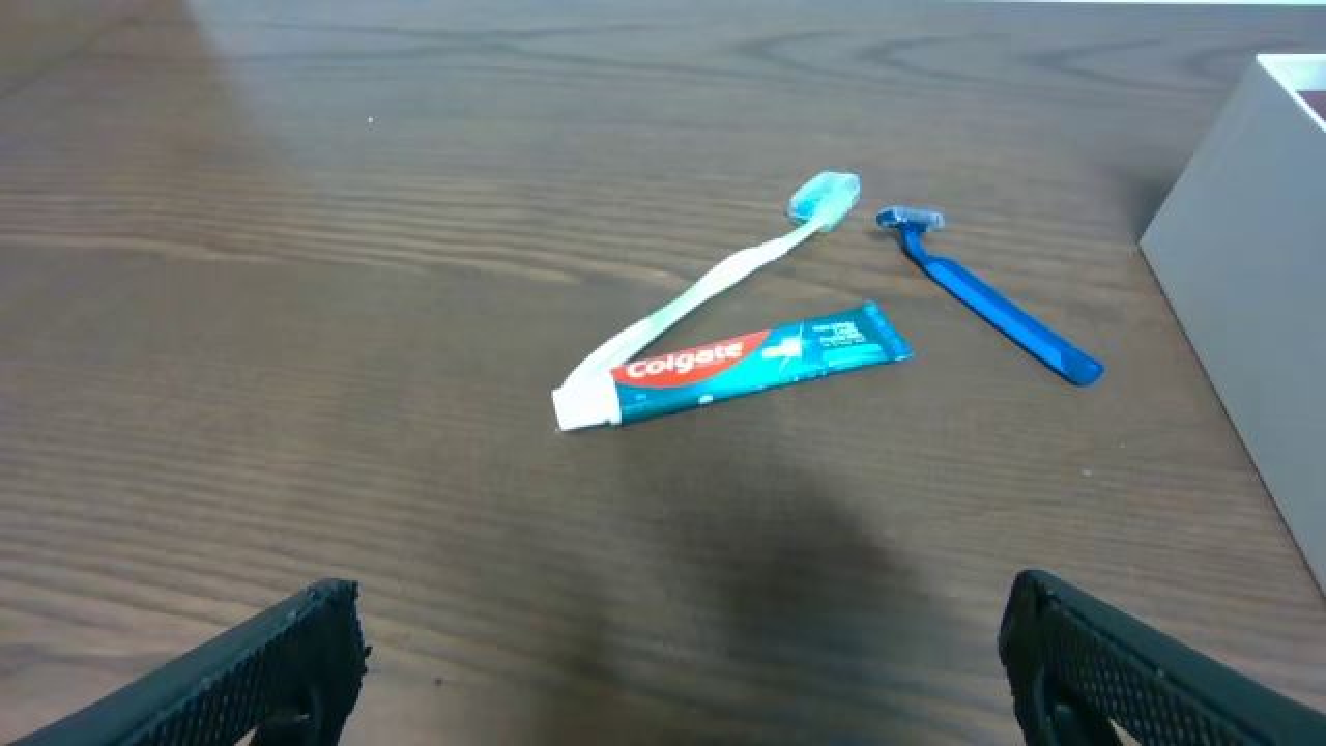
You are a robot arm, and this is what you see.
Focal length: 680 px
(1) Could you tell me the width of the toothpaste? A rough figure will do.
Solution: 22 millimetres
(2) Compute the real length of the toothpaste. A rough figure will do.
Solution: 144 millimetres
(3) What is the distance between the camera and the blue disposable razor? A rough figure will do.
Solution: 319 millimetres
